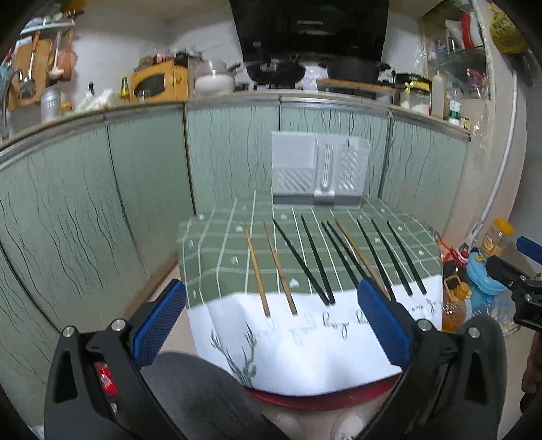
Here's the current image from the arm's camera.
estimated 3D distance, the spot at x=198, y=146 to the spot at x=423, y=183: 104.4 centimeters
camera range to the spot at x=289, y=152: 47.0 centimeters
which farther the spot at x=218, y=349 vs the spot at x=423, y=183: The spot at x=423, y=183
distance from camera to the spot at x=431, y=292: 26.7 centimeters
